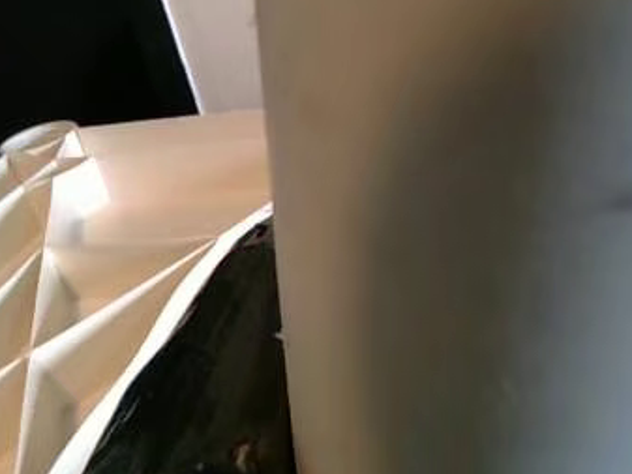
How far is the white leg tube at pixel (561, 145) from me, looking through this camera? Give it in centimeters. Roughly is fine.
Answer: 5 centimeters
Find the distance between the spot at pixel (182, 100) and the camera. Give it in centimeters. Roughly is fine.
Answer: 73 centimeters
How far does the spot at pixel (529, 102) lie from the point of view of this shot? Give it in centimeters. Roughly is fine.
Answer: 5 centimeters
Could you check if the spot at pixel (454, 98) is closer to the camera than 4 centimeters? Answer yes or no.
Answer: no
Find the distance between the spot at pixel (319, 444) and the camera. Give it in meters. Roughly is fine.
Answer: 0.06 meters
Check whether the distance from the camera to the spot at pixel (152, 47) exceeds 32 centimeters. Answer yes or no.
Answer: yes
